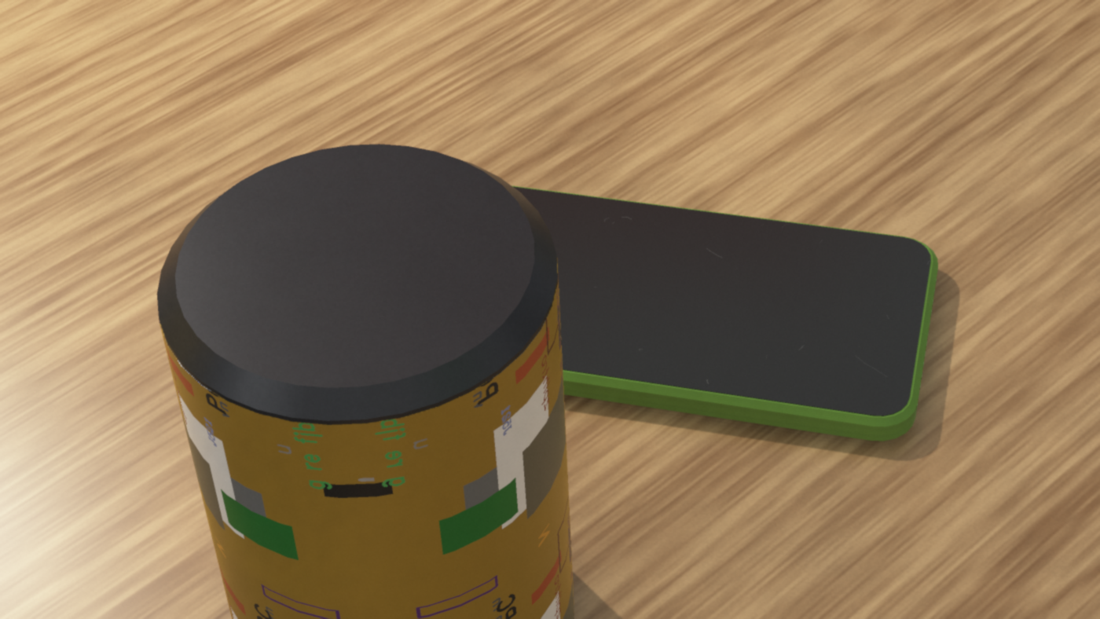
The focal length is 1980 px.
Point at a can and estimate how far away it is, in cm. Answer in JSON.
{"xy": [375, 390], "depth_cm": 34.0}
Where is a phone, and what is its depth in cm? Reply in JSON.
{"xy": [740, 315], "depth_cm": 49.4}
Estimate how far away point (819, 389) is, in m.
0.475
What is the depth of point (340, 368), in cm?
34.3
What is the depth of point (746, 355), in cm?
48.4
